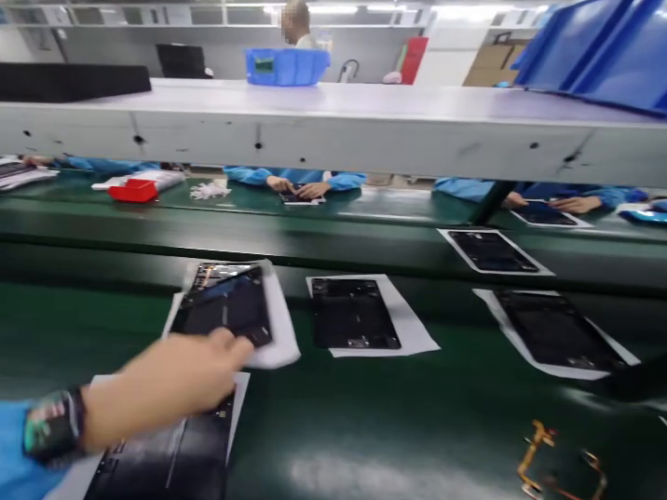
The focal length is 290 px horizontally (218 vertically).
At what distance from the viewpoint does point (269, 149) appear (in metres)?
0.24

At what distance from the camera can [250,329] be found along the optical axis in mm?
309

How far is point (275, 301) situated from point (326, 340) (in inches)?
8.17

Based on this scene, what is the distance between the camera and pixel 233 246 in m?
0.76

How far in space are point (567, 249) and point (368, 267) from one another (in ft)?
1.98

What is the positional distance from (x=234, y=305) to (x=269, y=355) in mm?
144

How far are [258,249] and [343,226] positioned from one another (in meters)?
0.29

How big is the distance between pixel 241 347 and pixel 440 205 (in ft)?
3.86

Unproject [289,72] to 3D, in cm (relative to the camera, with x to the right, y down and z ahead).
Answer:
(-8.5, -41.0, 56.1)

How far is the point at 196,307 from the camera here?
408mm

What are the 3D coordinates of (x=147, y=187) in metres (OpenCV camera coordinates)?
(-0.643, -0.286, 0.936)

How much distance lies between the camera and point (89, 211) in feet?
2.68

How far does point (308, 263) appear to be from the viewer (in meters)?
0.72

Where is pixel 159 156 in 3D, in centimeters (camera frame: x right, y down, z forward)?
(-15.0, -10.6, 23.8)

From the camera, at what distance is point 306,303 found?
59.8 centimetres

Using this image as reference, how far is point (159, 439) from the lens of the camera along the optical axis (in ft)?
1.00

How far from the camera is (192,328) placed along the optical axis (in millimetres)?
347

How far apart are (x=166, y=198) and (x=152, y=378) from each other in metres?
1.00
